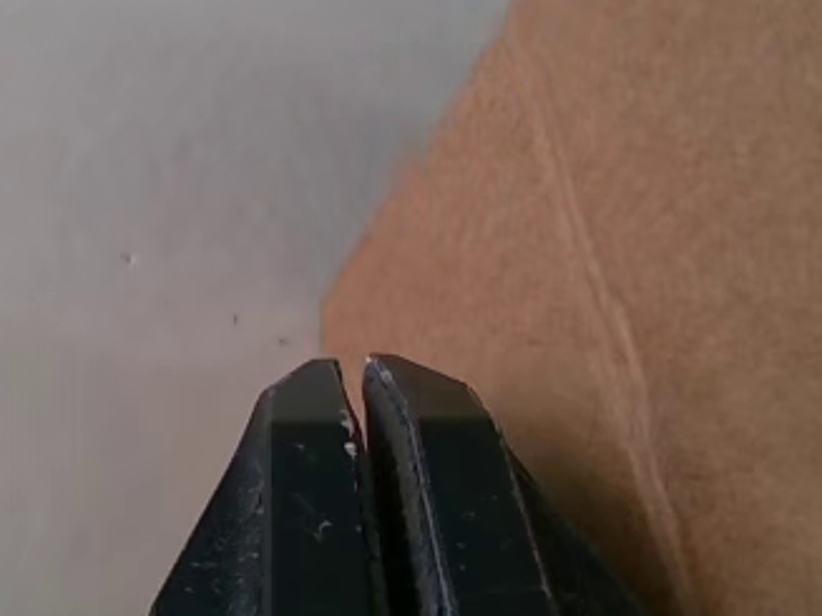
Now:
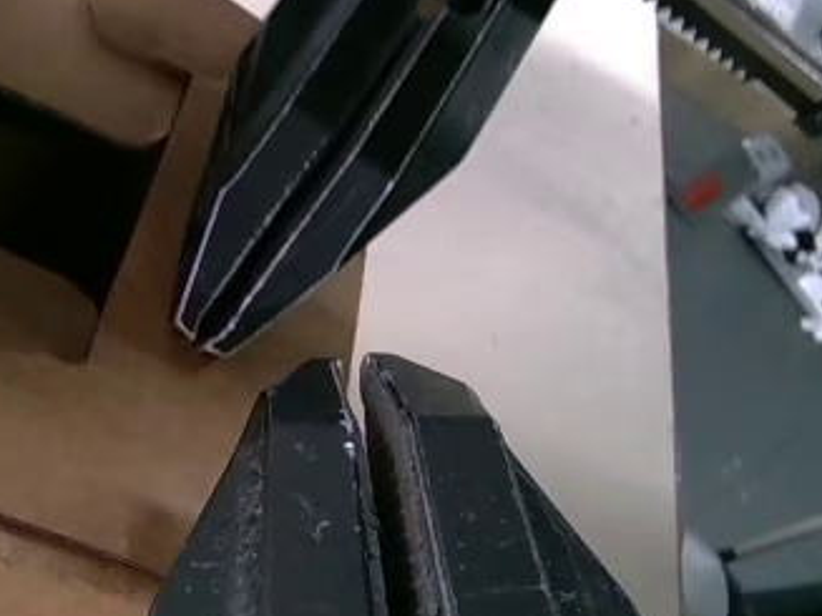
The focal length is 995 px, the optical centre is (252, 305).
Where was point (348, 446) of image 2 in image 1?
on the gripper
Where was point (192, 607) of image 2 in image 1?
on the gripper
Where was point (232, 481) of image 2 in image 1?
on the gripper
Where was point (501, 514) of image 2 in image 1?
on the gripper
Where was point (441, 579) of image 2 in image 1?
on the gripper
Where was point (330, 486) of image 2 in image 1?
on the gripper
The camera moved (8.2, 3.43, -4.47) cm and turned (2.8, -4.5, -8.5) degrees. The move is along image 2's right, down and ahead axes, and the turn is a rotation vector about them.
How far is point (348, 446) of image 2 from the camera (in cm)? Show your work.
In image 1: it moves with the camera, so can't triangulate
Depth by eye ≈ 7.5 cm
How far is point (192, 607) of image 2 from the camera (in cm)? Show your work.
In image 1: it moves with the camera, so can't triangulate
Depth by eye ≈ 6.4 cm
